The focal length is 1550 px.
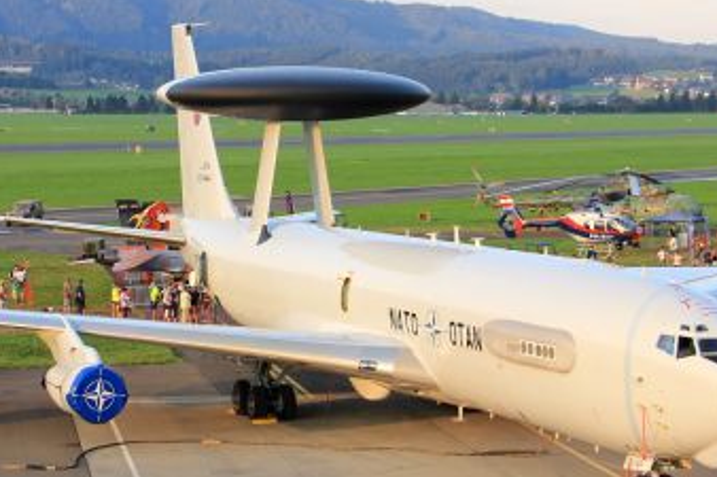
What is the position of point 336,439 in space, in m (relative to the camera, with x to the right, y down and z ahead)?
(-0.62, 5.66, 43.40)

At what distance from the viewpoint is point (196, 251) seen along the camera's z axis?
55.9 meters

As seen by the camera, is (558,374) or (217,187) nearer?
(558,374)

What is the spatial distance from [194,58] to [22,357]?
13.7 metres

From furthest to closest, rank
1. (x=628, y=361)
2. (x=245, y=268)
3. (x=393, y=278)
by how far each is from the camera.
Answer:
(x=245, y=268)
(x=393, y=278)
(x=628, y=361)

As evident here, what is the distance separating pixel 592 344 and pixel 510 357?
283 cm

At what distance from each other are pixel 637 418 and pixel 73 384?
14072 mm

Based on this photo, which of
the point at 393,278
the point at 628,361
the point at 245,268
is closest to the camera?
the point at 628,361

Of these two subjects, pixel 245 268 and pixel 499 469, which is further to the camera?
pixel 245 268

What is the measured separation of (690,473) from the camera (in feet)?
131

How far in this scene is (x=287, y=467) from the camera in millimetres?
39938

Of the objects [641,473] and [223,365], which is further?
[223,365]

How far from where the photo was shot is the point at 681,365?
110ft

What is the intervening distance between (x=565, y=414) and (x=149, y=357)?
23.8 metres

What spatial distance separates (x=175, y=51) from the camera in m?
60.5

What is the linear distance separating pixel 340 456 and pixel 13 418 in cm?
1081

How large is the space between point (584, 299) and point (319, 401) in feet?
46.7

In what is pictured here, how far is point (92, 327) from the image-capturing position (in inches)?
1666

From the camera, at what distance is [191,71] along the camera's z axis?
2398 inches

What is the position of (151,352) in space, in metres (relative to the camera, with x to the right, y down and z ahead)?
(-7.70, 4.26, 57.26)

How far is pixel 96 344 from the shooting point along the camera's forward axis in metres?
56.9

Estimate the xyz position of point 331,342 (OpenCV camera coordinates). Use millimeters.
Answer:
(-745, 2924, 43595)

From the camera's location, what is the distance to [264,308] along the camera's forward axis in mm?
50397
